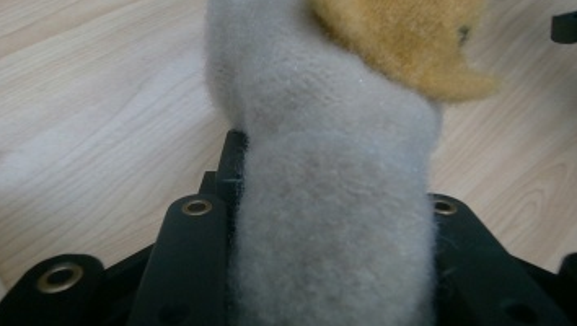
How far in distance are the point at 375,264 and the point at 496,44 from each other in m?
0.33

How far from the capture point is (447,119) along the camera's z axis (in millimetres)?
281

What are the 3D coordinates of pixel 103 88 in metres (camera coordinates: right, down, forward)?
(-0.117, -0.047, 0.218)

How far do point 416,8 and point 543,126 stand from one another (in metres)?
0.29

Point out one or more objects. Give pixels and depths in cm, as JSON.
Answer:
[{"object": "grey plush", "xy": [328, 209], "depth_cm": 6.8}]

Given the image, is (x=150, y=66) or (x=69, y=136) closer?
(x=69, y=136)

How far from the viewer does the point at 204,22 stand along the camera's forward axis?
0.25 metres

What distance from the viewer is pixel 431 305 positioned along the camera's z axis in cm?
6.5

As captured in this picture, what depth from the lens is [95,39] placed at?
224mm

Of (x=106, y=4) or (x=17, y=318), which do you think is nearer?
(x=17, y=318)

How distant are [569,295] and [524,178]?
257 mm

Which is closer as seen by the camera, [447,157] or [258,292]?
[258,292]

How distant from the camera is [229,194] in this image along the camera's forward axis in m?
0.09

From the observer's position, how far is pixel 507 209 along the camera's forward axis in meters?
0.27

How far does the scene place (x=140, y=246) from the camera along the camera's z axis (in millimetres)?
201

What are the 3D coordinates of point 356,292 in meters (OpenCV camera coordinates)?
(0.012, 0.022, 0.062)

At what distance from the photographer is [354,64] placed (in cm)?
8.0

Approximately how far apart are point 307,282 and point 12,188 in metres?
0.20
